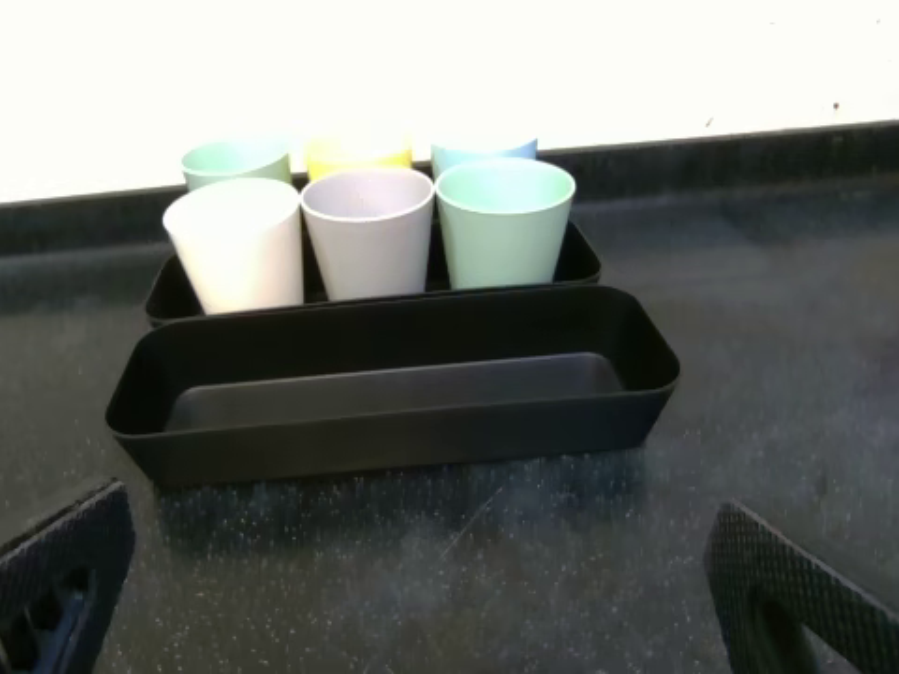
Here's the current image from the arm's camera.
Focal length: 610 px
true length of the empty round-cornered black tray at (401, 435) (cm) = 27
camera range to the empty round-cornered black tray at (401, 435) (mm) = 278
